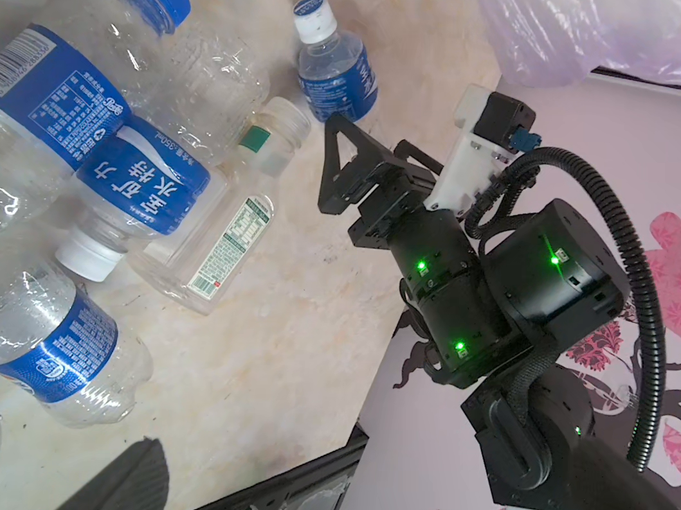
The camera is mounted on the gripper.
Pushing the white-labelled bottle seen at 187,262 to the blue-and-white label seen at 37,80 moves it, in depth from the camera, closer
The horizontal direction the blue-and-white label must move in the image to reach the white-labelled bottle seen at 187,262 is right.
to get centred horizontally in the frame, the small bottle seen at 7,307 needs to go right.
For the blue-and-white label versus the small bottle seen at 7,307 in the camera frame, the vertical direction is up.
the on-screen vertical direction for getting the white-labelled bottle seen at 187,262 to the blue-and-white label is up
